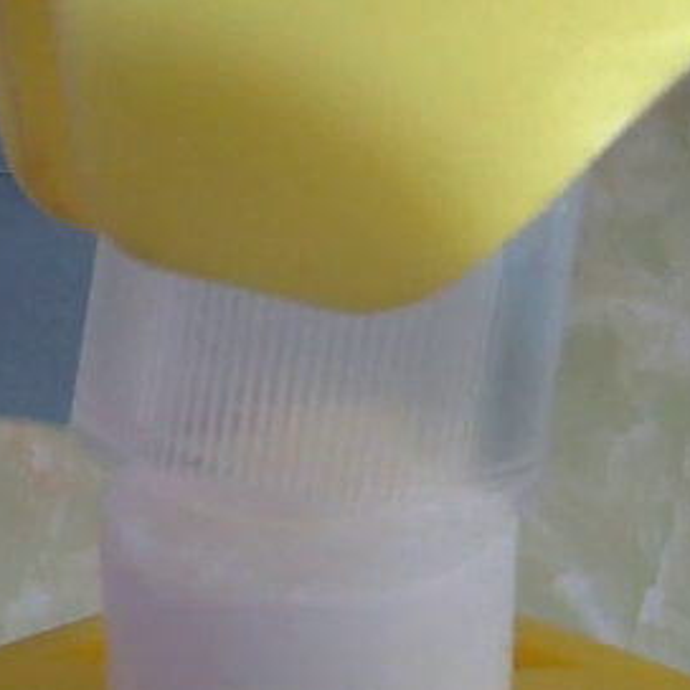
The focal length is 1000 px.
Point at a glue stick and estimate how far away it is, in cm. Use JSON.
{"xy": [313, 686], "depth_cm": 4.9}
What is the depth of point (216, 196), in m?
0.036
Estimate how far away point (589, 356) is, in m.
0.287
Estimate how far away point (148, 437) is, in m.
0.054
